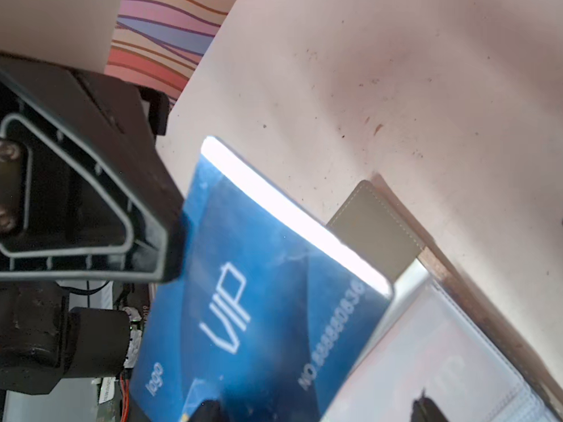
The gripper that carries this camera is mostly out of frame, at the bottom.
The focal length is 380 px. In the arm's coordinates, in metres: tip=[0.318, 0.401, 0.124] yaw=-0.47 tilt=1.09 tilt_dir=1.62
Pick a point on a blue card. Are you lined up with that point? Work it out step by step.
Blue card: pixel (264, 322)
Spot straight below the gripper: (312, 419)
Gap right in the image ~ 0.007 m (measured parallel to the ground, though from here the point appears left of the landing spot)
Gap up in the image ~ 0.019 m
Image right, in the arm's axes = (cos(yaw), sin(yaw)) = (cos(-0.47), sin(-0.47)) = (0.892, -0.453)
Image up, in the arm's axes = (-sin(yaw), cos(yaw)) = (0.453, 0.892)
Move = gap right * image right + gap up * image up = 0.007 * (0.892, -0.453) + 0.019 * (0.453, 0.892) = (0.015, 0.014) m
Target = tip + move = (0.318, 0.401) + (0.015, 0.014) = (0.333, 0.415) m
Distance to move = sqrt(0.015**2 + 0.014**2) = 0.021 m
Lined up (within 0.02 m)? 0.021 >= 0.02, so no
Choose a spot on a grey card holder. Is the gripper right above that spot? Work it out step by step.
Grey card holder: pixel (392, 239)
Spot straight below the gripper: (312, 419)
Gap right in the image ~ -0.035 m (measured parallel to the ground, though from here the point appears right of the landing spot)
Gap up in the image ~ 0.078 m
Image right, in the arm's axes = (cos(yaw), sin(yaw)) = (cos(-0.47), sin(-0.47)) = (0.892, -0.453)
Image up, in the arm's axes = (-sin(yaw), cos(yaw)) = (0.453, 0.892)
Move = gap right * image right + gap up * image up = -0.035 * (0.892, -0.453) + 0.078 * (0.453, 0.892) = (0.004, 0.085) m
Target = tip + move = (0.318, 0.401) + (0.004, 0.085) = (0.322, 0.486) m
Distance to move = sqrt(0.004**2 + 0.085**2) = 0.085 m
Lined up (within 0.02 m)? 0.085 >= 0.02, so no
